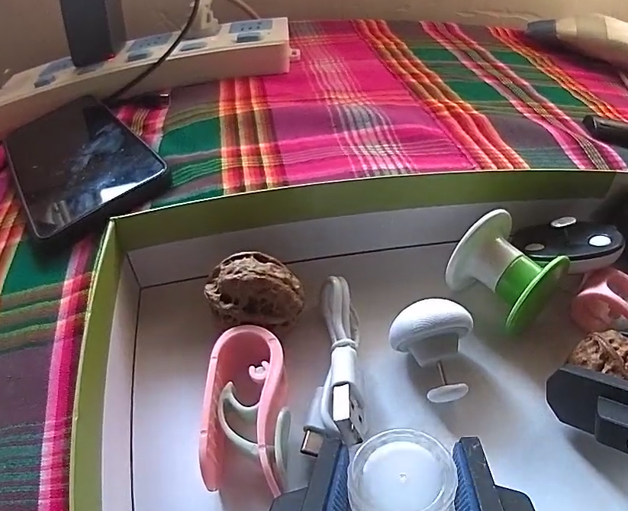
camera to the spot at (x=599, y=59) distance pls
38.6 centimeters
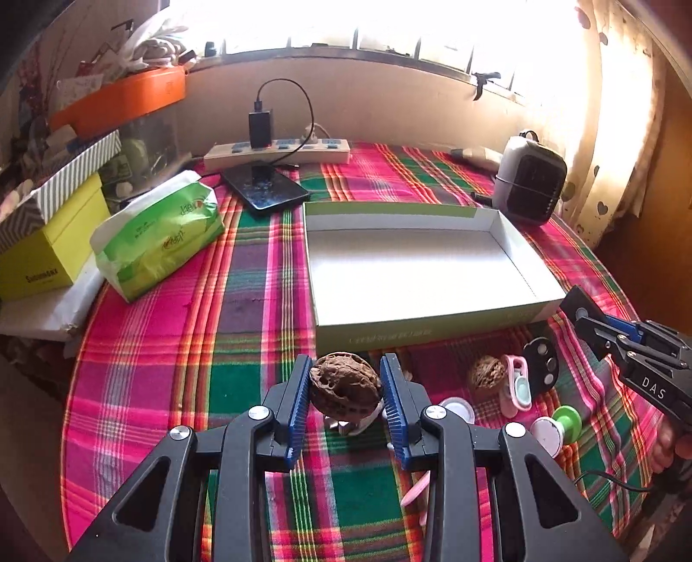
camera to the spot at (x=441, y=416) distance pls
7.4 centimeters
